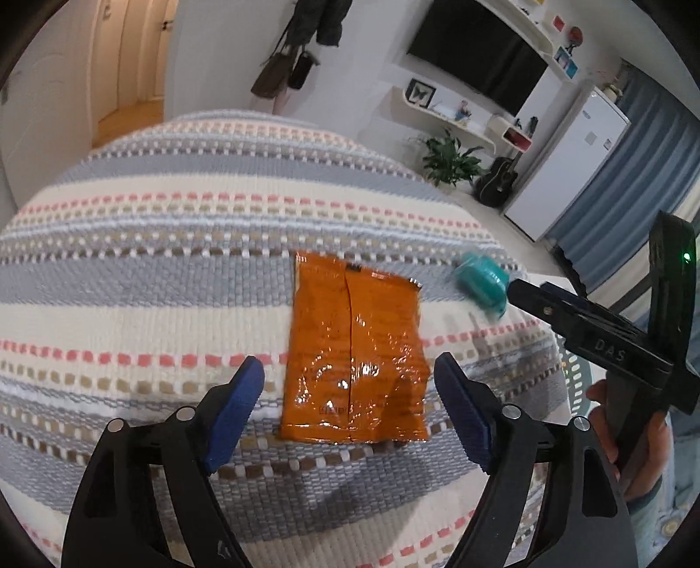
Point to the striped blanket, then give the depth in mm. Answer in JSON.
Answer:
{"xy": [153, 245], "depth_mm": 136}

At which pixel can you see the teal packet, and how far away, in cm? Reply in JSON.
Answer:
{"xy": [481, 284], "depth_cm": 20.1}

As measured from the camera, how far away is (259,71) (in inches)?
42.17

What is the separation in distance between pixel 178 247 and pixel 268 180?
0.331 feet

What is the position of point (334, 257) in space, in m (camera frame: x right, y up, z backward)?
(-0.011, 0.022, -0.186)

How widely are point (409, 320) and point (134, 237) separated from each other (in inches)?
7.43

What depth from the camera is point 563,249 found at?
6.932ft

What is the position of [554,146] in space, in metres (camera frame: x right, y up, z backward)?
(1.785, 1.250, -1.587)

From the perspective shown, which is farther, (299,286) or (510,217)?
(510,217)

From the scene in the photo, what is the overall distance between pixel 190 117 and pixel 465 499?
1.439 ft

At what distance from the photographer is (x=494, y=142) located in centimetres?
179.4

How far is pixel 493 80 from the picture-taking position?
1255mm

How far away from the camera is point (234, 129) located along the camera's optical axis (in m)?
0.23

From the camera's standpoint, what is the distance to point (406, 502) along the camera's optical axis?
0.364ft

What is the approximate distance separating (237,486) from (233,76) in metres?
1.72

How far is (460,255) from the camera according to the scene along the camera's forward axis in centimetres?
24.8

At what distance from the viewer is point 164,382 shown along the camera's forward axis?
101mm

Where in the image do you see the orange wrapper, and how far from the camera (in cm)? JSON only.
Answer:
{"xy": [355, 354], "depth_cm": 13.5}

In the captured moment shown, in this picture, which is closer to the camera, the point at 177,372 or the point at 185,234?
the point at 177,372
